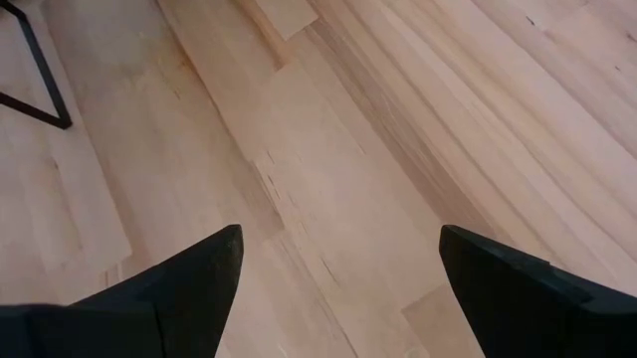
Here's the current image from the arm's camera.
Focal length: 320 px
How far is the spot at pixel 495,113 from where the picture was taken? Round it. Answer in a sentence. By my estimate, the spot at pixel 495,113 is 27 centimetres from the camera.
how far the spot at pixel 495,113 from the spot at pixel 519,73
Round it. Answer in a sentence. Measured in 3D, the distance from the spot at pixel 495,113 to the spot at pixel 519,73 is 4 centimetres.
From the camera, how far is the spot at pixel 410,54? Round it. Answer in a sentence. The spot at pixel 410,54 has a depth from the camera of 30 centimetres.
